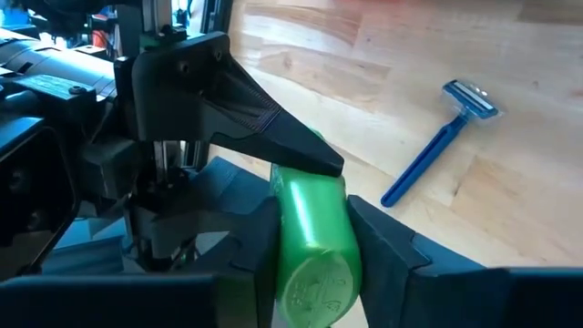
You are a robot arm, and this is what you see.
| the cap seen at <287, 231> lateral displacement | left: 1.2 cm |
